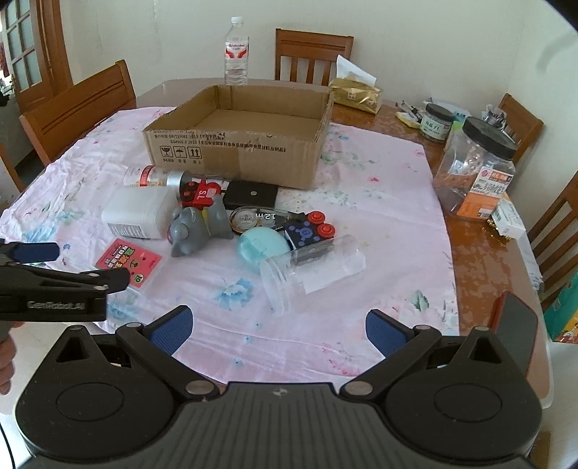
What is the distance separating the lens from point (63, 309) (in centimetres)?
10.5

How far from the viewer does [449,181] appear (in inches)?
13.72

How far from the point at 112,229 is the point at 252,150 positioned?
0.662 ft

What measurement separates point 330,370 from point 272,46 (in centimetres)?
148.3

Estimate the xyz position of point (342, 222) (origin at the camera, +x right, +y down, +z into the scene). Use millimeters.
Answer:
(78, -31, 328)

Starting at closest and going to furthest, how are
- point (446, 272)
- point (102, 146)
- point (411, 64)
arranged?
1. point (446, 272)
2. point (102, 146)
3. point (411, 64)

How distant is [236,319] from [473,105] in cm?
165.3

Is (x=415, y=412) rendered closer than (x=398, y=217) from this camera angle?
Yes

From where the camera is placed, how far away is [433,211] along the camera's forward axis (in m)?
0.352

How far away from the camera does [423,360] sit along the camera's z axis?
6.9cm

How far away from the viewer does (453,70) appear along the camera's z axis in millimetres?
968

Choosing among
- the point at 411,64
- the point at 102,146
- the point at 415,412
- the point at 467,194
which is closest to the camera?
the point at 415,412

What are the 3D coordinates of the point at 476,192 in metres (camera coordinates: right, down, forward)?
(0.281, -0.079, 0.304)

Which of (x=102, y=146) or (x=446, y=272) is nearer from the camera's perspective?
(x=446, y=272)

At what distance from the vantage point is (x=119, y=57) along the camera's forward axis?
47.69 inches

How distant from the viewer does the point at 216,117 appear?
19.45 inches

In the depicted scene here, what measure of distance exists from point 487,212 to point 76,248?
0.603 meters

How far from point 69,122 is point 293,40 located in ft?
3.542

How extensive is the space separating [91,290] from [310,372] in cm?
17.8

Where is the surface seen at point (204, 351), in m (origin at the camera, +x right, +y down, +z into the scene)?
(-0.067, 0.092, 0.218)

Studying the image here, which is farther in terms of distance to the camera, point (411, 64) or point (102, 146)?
point (411, 64)

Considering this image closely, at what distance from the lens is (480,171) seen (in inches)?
11.01

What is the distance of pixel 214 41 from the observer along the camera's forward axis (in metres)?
1.132
